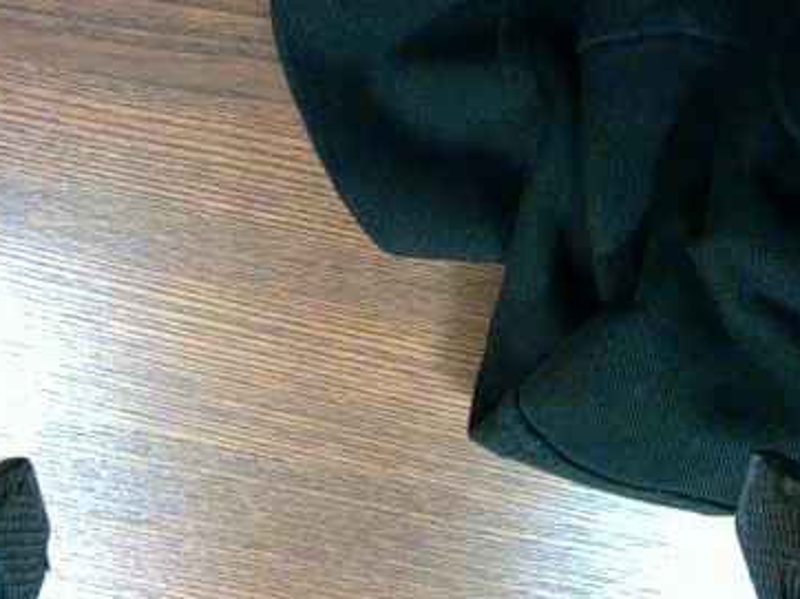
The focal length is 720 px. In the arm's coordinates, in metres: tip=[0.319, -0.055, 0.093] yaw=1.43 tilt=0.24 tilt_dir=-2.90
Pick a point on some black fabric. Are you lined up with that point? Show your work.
Black fabric: at (697, 69)
Where the gripper would land: (429, 278)
Offset right in the image ≈ 0.057 m
Offset up in the image ≈ 0.056 m
Image right, in the arm's axes = (cos(yaw), sin(yaw)) = (cos(1.43), sin(1.43)) = (0.140, 0.990)
Image up, in the arm's axes = (-sin(yaw), cos(yaw)) = (-0.990, 0.140)
Move = offset right · image right + offset up · image up = 0.057 · (0.140, 0.990) + 0.056 · (-0.990, 0.140) = (-0.047, 0.064) m
Target = tip + move = (0.319, -0.055) + (-0.047, 0.064) = (0.272, 0.009) m
Length of the move = √((-0.047)² + 0.064²) = 0.079 m
Lined up (within 0.02 m)? 0.079 ≥ 0.02, so no
